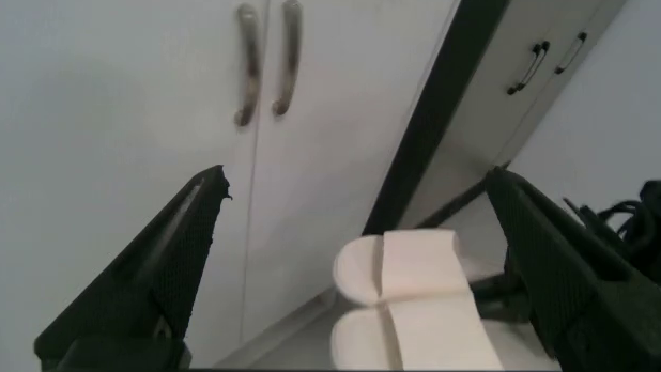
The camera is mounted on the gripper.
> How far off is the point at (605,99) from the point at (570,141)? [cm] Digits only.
17.5
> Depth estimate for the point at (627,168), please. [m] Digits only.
1.181
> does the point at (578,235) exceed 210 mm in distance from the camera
No.
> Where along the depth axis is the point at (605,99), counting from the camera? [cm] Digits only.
115.9
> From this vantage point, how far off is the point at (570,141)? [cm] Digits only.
127.4
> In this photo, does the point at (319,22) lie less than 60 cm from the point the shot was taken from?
Yes.
